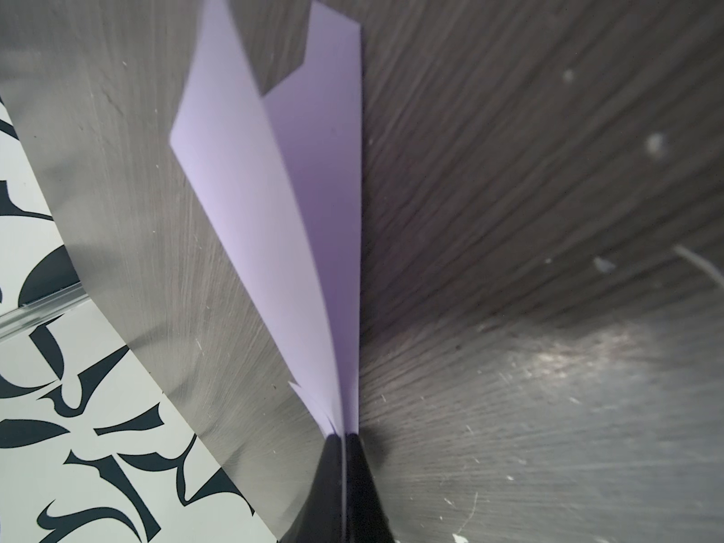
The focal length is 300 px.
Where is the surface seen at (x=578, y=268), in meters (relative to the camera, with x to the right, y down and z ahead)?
(0.046, -0.001, 0.067)

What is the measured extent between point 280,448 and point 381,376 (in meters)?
0.194

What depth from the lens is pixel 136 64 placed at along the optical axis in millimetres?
128

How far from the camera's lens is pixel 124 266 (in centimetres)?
31.2

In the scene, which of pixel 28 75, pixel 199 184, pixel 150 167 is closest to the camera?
pixel 199 184

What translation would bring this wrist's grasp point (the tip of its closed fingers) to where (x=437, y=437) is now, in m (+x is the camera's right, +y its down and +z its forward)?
(0.036, 0.011, 0.028)

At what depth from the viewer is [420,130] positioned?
73 mm

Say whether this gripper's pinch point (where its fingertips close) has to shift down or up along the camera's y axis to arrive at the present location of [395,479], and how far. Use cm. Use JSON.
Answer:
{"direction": "down", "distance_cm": 5.1}

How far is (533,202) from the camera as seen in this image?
0.216ft

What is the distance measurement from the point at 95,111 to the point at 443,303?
22.6 centimetres

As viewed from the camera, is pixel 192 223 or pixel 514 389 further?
pixel 192 223

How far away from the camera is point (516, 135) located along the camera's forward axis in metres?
0.062

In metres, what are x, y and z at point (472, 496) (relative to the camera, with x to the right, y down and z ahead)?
(0.045, 0.086, 0.126)

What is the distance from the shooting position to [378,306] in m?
0.108

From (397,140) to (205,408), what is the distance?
0.439 metres

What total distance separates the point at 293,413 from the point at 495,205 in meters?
0.190

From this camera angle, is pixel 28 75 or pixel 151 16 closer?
pixel 151 16

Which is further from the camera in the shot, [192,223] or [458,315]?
[192,223]

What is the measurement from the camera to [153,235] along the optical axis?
212 mm

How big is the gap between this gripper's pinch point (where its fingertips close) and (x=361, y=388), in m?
0.046

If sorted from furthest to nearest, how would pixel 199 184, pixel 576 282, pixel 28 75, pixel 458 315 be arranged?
pixel 28 75 → pixel 199 184 → pixel 458 315 → pixel 576 282

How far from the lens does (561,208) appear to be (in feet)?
0.208

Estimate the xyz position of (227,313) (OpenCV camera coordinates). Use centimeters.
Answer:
(-8.9, 2.6, 19.6)

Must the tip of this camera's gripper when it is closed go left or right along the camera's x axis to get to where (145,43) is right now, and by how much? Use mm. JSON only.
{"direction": "left", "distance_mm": 82}

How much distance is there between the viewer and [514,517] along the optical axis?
0.383ft

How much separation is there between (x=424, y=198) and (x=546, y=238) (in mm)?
29

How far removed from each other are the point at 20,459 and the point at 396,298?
0.794m
